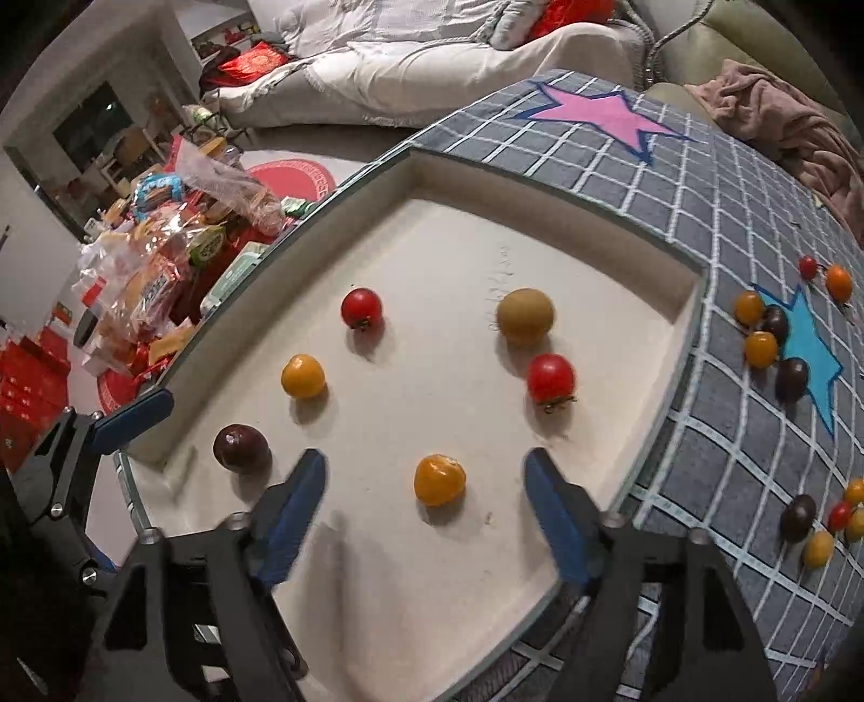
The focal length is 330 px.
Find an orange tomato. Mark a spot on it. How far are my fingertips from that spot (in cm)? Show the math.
Where the fingertips would meet: at (426, 461), depth ≈ 12.9 cm
Orange tomato: at (440, 478), depth ≈ 12.0 cm
Ahead = object depth - fingertip depth = 12.0 - 12.9 = -0.9 cm
Right of the fingertips ≈ 0.5 cm
Down from the fingertips ≈ 0.4 cm
Straight-line distance = √(ahead² + right² + down²) = √((-0.9)² + 0.5² + 0.4²) = 1.1 cm
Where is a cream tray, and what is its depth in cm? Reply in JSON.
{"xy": [539, 236], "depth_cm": 18.1}
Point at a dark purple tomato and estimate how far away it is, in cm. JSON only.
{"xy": [242, 447], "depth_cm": 13.6}
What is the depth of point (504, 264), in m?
0.177
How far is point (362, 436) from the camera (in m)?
0.150
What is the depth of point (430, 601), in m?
0.114
